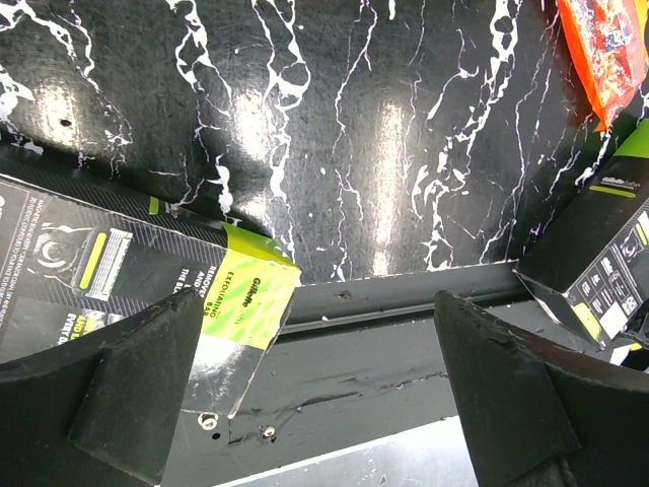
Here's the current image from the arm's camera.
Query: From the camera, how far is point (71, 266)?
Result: About 0.171 m from the camera.
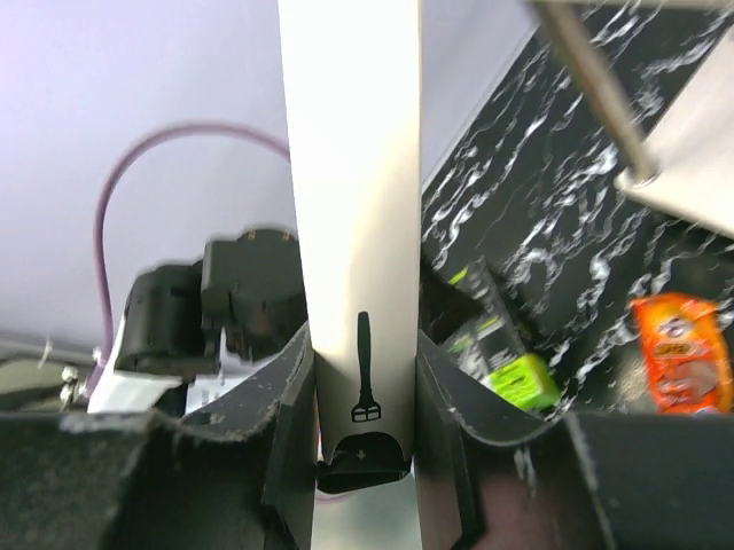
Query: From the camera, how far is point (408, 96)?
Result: About 0.094 m from the camera.
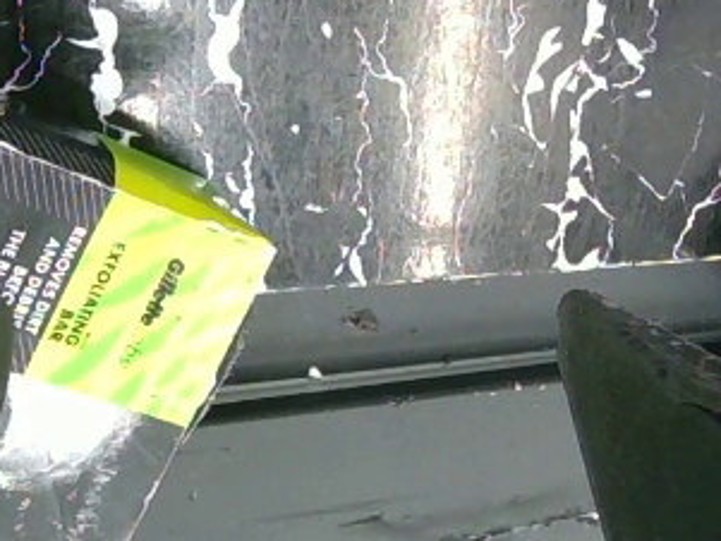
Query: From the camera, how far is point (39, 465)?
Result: About 0.220 m from the camera.
